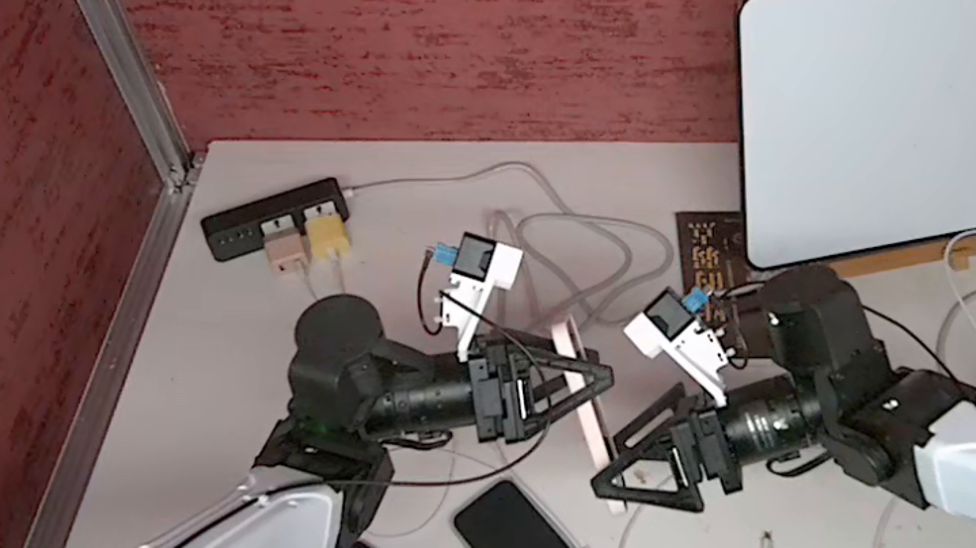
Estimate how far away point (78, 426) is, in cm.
105.1
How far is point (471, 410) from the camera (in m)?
0.69
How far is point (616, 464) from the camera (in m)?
0.69
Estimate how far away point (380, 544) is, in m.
0.91
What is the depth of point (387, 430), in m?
0.71
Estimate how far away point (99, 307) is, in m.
1.11
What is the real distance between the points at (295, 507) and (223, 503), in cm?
4.2
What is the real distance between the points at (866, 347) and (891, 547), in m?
0.34
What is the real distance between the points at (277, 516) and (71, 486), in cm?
54.1
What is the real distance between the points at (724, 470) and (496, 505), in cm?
32.0
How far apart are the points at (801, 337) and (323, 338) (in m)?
0.32
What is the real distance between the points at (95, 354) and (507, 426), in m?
0.66
